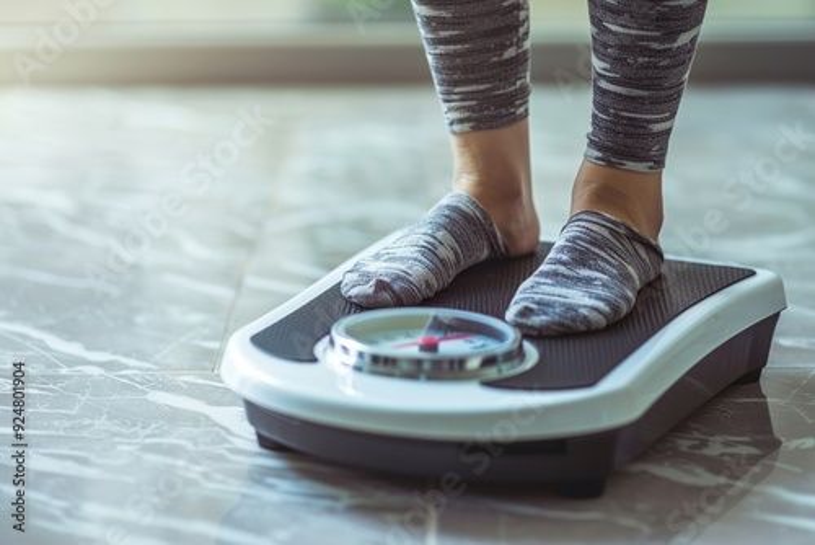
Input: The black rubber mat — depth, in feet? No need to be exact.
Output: 6ft
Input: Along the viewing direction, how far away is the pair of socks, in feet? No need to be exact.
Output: 5ft
